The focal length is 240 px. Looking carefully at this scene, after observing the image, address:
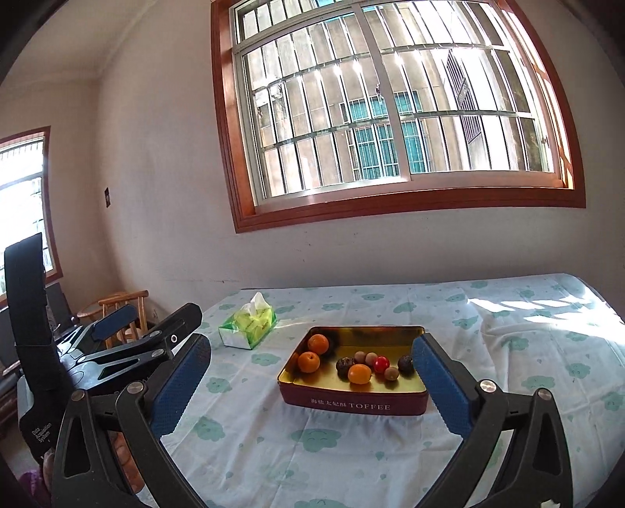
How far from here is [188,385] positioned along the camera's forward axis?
0.278 ft

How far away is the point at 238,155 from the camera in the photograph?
101.5 centimetres

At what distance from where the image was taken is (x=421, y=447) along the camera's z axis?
22.1 centimetres

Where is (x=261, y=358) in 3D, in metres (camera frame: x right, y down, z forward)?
(-0.109, 0.204, 0.494)

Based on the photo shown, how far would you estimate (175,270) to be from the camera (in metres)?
1.452

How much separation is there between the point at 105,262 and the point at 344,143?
9.422ft

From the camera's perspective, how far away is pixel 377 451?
9.25 inches

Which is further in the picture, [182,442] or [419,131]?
[419,131]

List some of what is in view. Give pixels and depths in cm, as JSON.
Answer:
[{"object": "dark red toffee tin", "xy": [352, 404], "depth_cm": 30.5}, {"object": "yellow-orange fruit", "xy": [359, 373], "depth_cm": 36.5}, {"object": "red cherry tomato", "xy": [381, 364], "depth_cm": 38.1}, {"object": "green tissue pack", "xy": [249, 324], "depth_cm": 54.9}]

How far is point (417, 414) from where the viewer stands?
0.275 meters

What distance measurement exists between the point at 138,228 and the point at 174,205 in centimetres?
63.1

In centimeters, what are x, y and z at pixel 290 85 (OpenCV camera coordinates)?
(-10.7, -91.5, 97.0)

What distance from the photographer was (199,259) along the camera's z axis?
1.286 metres

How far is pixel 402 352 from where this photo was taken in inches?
16.75

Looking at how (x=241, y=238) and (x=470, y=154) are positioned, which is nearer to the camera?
(x=470, y=154)

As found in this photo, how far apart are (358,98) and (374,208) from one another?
557 mm

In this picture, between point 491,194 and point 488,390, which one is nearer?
point 488,390

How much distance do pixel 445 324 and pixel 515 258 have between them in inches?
18.57
